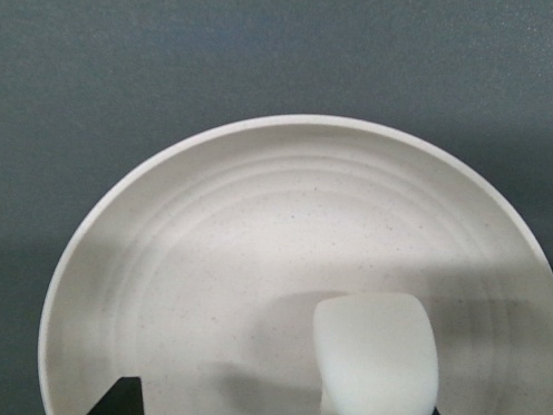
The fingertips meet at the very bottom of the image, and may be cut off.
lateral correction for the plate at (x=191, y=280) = Left
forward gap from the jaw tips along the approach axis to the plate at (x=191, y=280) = 0.6 inches
